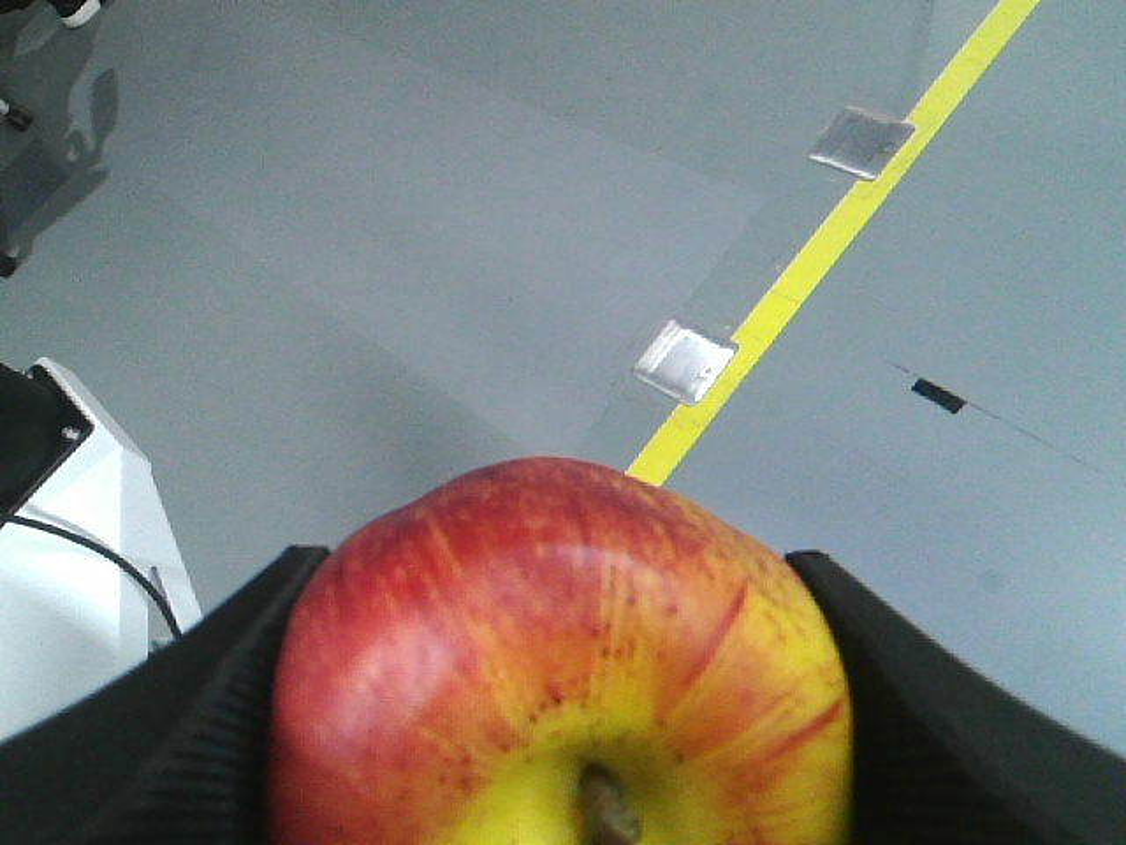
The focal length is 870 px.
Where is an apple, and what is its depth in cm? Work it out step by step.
Location: (549, 655)
Edge pixels: (282, 651), (836, 651)
Size in the image = 836 - 282 = 554 px
True size ~ 6.3 cm
Depth = focal length * true size / size in the image = 870 * 6.3 / 554 = 9.9 cm
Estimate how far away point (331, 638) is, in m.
0.094
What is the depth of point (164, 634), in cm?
51.8
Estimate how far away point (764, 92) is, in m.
1.495
